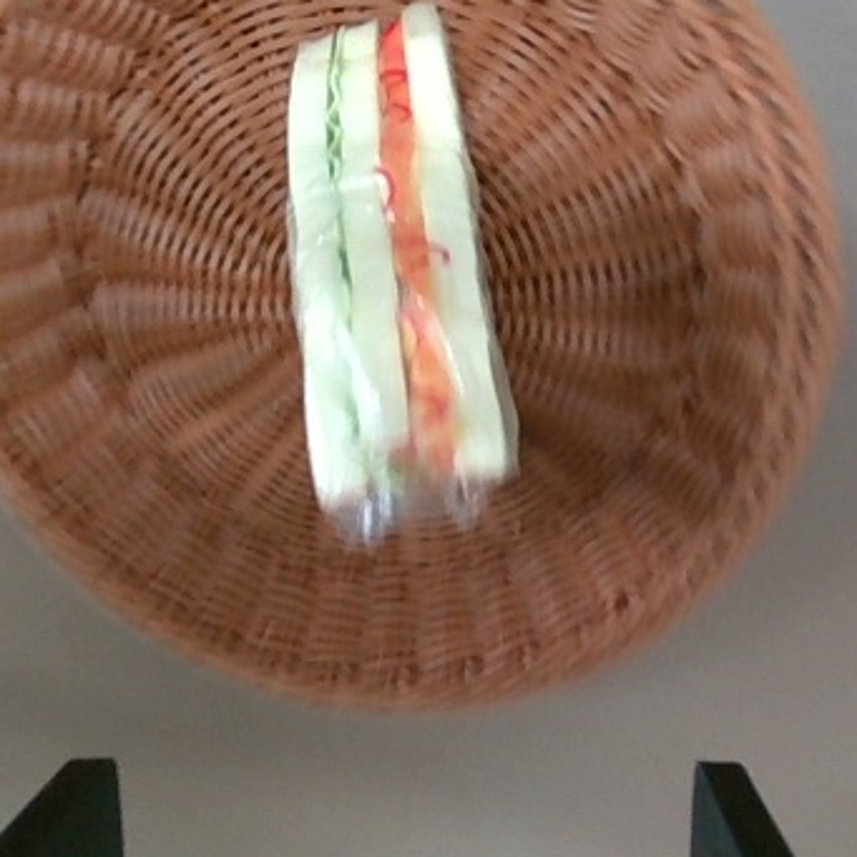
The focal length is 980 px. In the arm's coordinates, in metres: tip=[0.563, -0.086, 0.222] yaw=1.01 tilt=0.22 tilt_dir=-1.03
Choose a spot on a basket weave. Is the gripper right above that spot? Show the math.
Basket weave: at (96, 179)
Where the gripper would land: (507, 402)
Error right in the image ≈ -0.143 m
Error up in the image ≈ 0.080 m
Image right, in the arm's axes = (cos(yaw), sin(yaw)) = (cos(1.01), sin(1.01)) = (0.532, 0.847)
Image up, in the arm's axes = (-sin(yaw), cos(yaw)) = (-0.847, 0.532)
Move = error right * image right + error up * image up = -0.143 * (0.532, 0.847) + 0.080 * (-0.847, 0.532) = (-0.144, -0.079) m
Target = tip + move = (0.563, -0.086) + (-0.144, -0.079) = (0.419, -0.165) m
Distance to move = sqrt((-0.144)^2 + (-0.079)^2) = 0.164 m
Lined up (within 0.02 m)? 0.164 >= 0.02, so no
